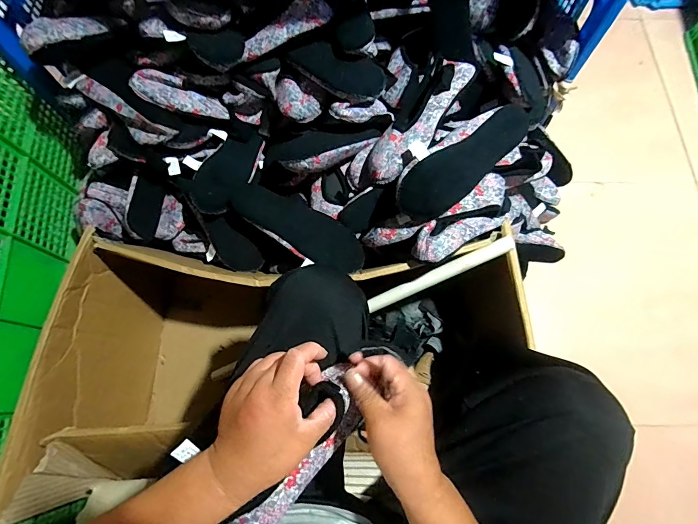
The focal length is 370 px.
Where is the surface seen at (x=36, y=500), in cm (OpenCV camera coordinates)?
(-47.6, 36.3, 56.7)

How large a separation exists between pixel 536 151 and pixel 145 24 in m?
0.696

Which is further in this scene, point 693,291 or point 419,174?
point 693,291

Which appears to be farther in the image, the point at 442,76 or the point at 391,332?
the point at 391,332

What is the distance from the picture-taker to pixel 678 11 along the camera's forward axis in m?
1.239

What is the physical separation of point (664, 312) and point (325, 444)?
101.2cm

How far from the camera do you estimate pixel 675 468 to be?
34.64 inches

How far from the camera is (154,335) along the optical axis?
818 millimetres

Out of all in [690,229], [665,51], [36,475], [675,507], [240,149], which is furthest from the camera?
[665,51]

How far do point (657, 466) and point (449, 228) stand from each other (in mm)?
857

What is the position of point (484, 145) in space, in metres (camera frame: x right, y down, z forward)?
(0.215, -0.185, 0.592)

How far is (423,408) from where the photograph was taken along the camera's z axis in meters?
0.331

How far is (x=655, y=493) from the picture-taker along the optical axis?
903 mm

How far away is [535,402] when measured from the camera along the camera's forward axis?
41.5cm

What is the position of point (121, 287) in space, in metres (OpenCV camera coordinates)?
(-0.434, 0.048, 0.711)

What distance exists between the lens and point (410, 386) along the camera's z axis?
34.1 cm

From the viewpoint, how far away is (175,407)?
32.30 inches

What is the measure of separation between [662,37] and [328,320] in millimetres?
1536

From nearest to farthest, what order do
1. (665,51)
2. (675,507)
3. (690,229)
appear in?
(675,507)
(690,229)
(665,51)

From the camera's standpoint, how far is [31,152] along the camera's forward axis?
68.5cm

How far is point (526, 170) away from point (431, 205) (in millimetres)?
208

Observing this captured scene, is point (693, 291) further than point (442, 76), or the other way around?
point (693, 291)

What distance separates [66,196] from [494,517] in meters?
0.903
